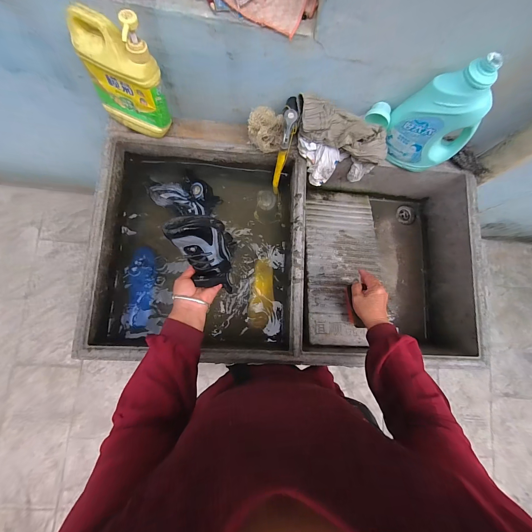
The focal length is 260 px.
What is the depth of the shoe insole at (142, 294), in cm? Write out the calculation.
Endpoints: (143, 246), (142, 330)
True size ≈ 21.9 cm
Size in pixels = √((143 - 142)² + (330 - 246)²) = 84 px
Distance from the camera = focal length × true size / size in pixels = 260 × 21.9 / 84 = 67.8 cm
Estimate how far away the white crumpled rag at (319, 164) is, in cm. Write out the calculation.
Endpoints: (318, 143), (318, 186)
True size ≈ 11.4 cm
Size in pixels = 186 - 143 = 43 px
Distance from the camera = focal length × true size / size in pixels = 260 × 11.4 / 43 = 68.9 cm
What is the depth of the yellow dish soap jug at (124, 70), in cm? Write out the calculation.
Endpoints: (94, 10), (149, 136)
True size ≈ 27.6 cm
Size in pixels = √((149 - 94)² + (136 - 10)²) = 137 px
Distance from the camera = focal length × true size / size in pixels = 260 × 27.6 / 137 = 52.4 cm
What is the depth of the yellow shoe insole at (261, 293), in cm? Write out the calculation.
Endpoints: (267, 260), (257, 328)
True size ≈ 18.8 cm
Size in pixels = √((267 - 257)² + (328 - 260)²) = 69 px
Distance from the camera = focal length × true size / size in pixels = 260 × 18.8 / 69 = 70.8 cm
